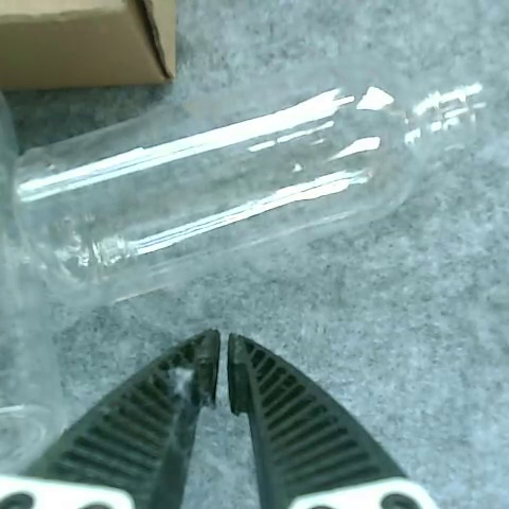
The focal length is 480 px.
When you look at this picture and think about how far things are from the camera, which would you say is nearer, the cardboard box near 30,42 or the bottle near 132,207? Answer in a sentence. Of the cardboard box near 30,42 and the bottle near 132,207, the lower depth value goes to the cardboard box.
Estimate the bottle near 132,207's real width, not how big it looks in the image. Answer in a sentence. Width-wise, the bottle near 132,207 comes in at 4.9 centimeters.
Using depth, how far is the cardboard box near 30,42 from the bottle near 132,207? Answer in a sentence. Taking depth into account, the cardboard box near 30,42 and the bottle near 132,207 are 4.9 centimeters apart.
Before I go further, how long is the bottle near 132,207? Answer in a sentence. The true length of the bottle near 132,207, not its pixel size, is 14.2 centimeters.
